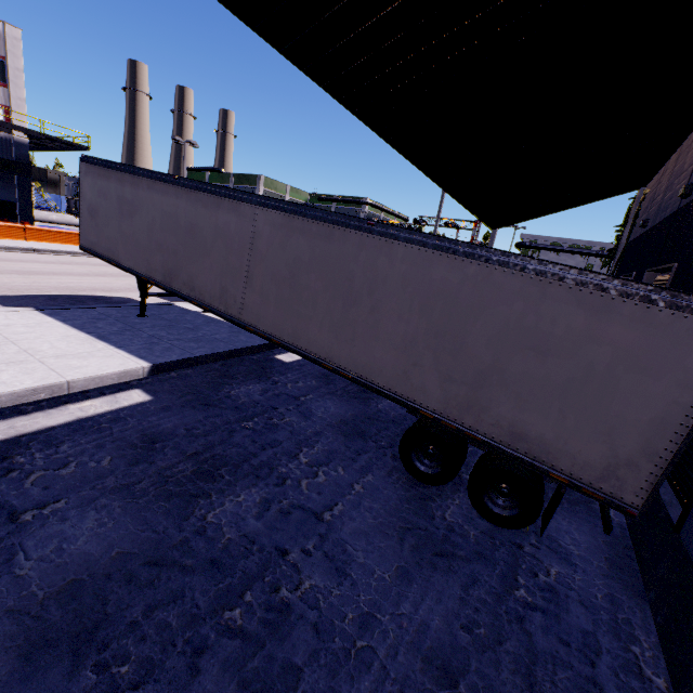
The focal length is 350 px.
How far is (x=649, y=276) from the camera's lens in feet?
32.8

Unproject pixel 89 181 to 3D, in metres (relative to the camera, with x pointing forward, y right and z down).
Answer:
(10.38, -7.71, -4.95)

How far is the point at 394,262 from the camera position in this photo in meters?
5.75

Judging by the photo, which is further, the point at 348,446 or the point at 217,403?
the point at 217,403

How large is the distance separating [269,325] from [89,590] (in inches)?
197

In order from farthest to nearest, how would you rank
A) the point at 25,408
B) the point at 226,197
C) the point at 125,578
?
the point at 226,197
the point at 25,408
the point at 125,578

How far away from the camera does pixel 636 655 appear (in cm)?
399

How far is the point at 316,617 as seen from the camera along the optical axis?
3.61m

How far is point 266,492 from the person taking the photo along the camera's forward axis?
5.12 metres

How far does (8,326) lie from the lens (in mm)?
7777

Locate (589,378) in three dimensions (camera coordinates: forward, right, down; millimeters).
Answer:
(4570, 3206, 421)

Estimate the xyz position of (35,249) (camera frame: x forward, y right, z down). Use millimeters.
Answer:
(20922, -18797, -5852)

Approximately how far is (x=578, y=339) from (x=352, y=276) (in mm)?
3569

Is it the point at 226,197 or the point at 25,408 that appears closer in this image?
the point at 25,408

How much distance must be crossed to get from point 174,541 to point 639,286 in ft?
20.8

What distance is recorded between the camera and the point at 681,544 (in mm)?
4035

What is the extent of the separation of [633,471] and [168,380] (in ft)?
27.1

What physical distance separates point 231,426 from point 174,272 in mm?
4684

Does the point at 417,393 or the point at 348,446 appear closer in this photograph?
the point at 417,393

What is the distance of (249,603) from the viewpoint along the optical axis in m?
3.59

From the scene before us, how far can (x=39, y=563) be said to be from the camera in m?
3.51

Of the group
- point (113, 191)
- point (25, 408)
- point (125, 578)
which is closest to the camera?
point (125, 578)

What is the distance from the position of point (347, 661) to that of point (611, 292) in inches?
198
